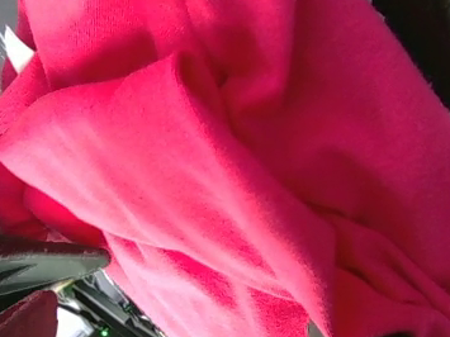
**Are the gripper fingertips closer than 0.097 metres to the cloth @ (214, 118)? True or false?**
True

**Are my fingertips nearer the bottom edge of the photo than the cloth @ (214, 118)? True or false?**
True

